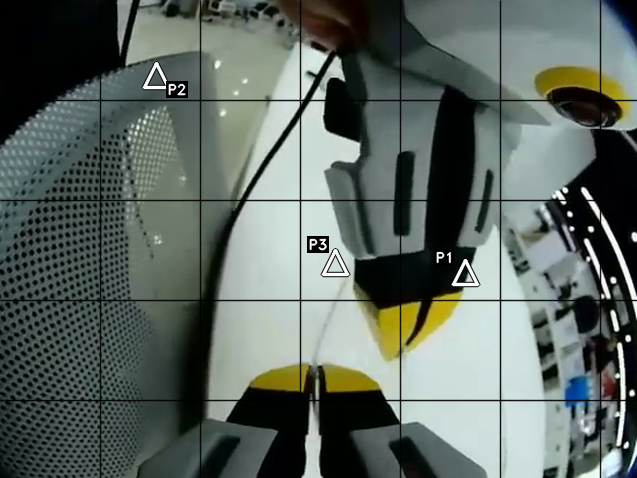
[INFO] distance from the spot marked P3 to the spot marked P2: 26 centimetres
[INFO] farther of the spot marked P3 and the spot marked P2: the spot marked P3
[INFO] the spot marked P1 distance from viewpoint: 10 centimetres
